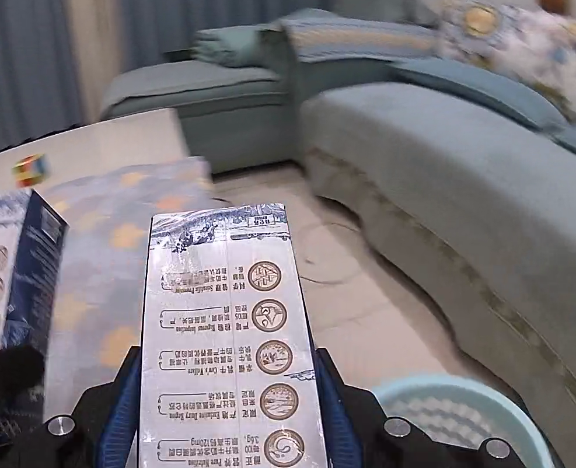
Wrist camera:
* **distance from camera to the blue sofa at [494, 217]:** 23.7 inches
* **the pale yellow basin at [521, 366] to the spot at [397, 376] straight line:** not found
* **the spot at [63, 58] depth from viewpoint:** 66.5 inches
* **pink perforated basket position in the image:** not in this picture
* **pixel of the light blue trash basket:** [464, 416]
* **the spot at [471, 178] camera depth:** 25.4 inches
